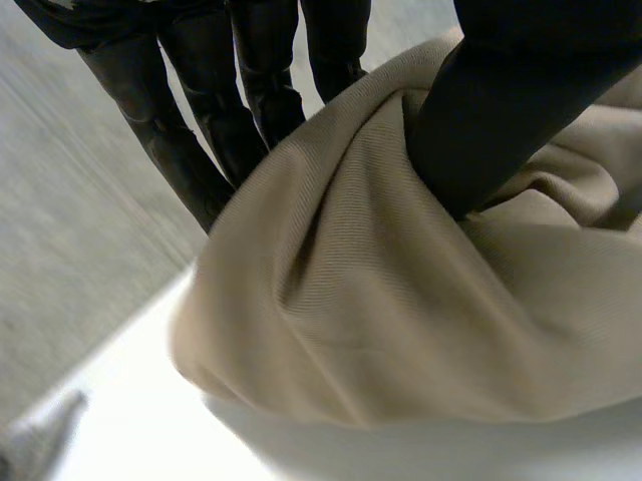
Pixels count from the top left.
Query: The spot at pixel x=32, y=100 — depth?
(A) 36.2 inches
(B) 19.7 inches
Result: (B)
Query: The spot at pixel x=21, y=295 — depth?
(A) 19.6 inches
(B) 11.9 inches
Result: (A)
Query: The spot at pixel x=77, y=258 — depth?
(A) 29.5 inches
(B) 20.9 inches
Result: (B)
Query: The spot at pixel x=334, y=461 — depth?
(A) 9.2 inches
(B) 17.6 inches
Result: (A)
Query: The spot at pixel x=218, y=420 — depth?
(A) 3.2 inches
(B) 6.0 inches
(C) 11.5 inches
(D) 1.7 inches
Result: (C)
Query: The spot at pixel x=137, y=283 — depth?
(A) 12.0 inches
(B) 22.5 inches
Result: (B)
